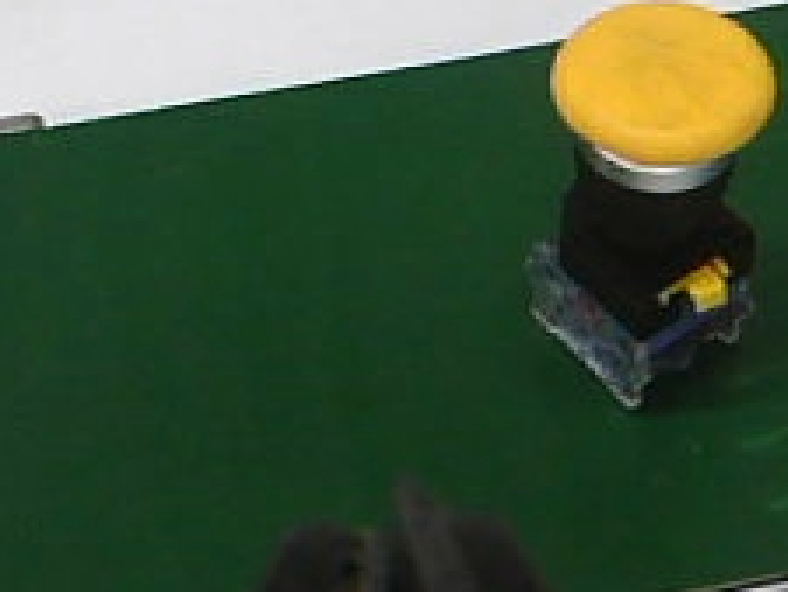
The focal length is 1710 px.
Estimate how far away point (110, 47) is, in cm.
51.4
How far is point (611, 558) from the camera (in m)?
0.320
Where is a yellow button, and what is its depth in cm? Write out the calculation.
Position in the image: (663, 82)
Edge pixels: (551, 82), (775, 82)
Apparent size = 775 − 551 = 224 px
Actual size ≈ 3.6 cm
Distance = focal length × actual size / apparent size = 1710 × 3.6 / 224 = 27.5 cm
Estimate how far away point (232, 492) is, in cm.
33.4
